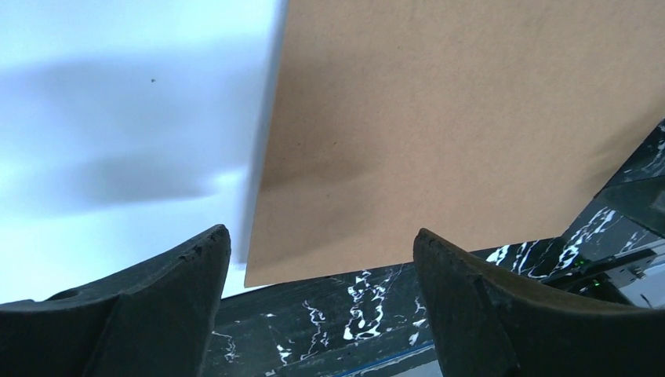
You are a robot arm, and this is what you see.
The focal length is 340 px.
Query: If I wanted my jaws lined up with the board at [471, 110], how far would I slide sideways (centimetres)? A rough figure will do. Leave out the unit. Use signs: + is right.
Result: 8
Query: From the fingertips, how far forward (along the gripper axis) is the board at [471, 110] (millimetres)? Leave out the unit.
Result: 71
